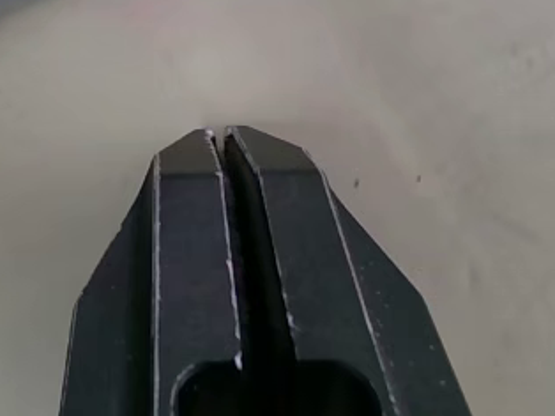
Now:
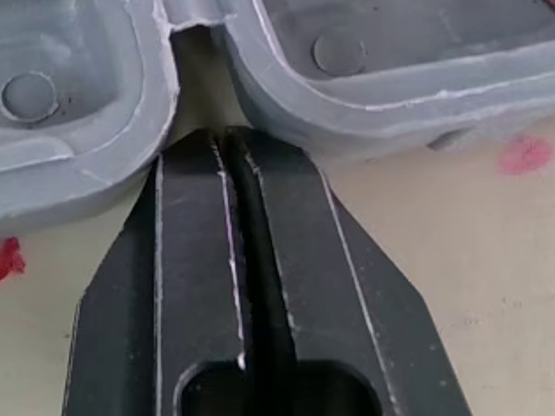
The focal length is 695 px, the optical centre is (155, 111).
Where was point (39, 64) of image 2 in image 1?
out of view
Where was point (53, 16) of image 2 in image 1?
out of view
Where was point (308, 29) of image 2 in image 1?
out of view
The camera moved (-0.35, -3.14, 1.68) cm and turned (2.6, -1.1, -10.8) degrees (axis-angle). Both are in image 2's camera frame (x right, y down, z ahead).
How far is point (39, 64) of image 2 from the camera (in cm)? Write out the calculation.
Same point in image 1: out of view, so can't triangulate
Estimated depth ≈ 10.7 cm
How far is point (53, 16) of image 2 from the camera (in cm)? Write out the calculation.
Same point in image 1: out of view, so can't triangulate
Estimated depth ≈ 10.9 cm
